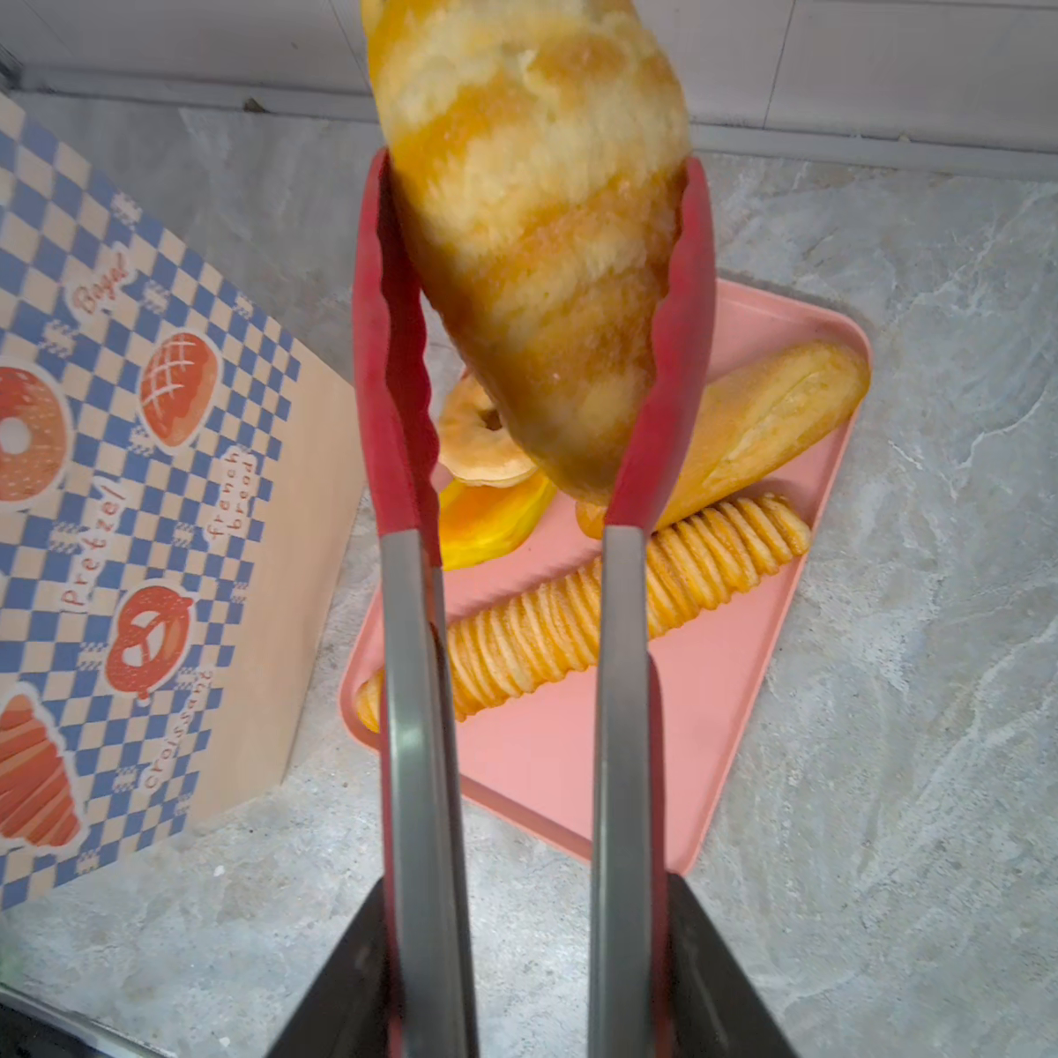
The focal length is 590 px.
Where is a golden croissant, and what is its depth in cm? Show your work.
Pixel: (538, 227)
Edge pixels: (415, 267), (678, 210)
Size in pixels = sqrt((678 - 415)^2 + (267 - 210)^2) = 269 px
True size: about 5.0 cm
Distance from the camera = focal length * true size / size in pixels = 590 * 5.0 / 269 = 11.0 cm
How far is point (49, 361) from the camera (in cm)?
22.2
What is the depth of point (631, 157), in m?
0.105
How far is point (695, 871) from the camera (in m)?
0.389
